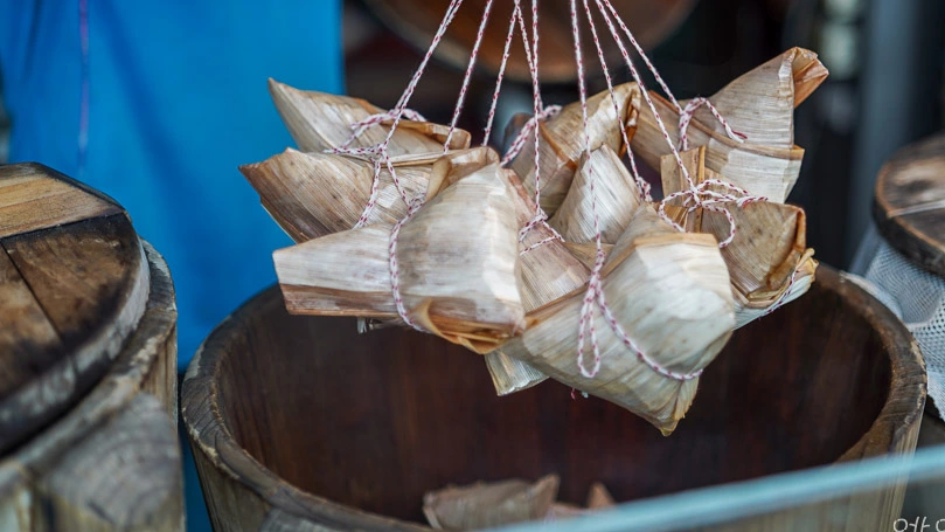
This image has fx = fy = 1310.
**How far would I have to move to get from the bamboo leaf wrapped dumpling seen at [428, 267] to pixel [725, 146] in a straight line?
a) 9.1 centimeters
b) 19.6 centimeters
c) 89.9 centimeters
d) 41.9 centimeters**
b) 19.6 centimeters

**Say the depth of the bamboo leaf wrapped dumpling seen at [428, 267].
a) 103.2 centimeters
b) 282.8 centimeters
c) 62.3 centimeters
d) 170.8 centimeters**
c) 62.3 centimeters

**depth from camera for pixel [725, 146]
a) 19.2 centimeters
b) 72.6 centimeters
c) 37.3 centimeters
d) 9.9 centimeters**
b) 72.6 centimeters

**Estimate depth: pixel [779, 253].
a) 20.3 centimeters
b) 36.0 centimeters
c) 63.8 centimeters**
c) 63.8 centimeters

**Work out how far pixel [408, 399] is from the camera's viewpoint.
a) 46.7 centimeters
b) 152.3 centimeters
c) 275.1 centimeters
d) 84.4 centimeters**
d) 84.4 centimeters

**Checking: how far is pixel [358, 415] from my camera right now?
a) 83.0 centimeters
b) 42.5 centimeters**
a) 83.0 centimeters

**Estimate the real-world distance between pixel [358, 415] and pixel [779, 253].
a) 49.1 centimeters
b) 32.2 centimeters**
b) 32.2 centimeters

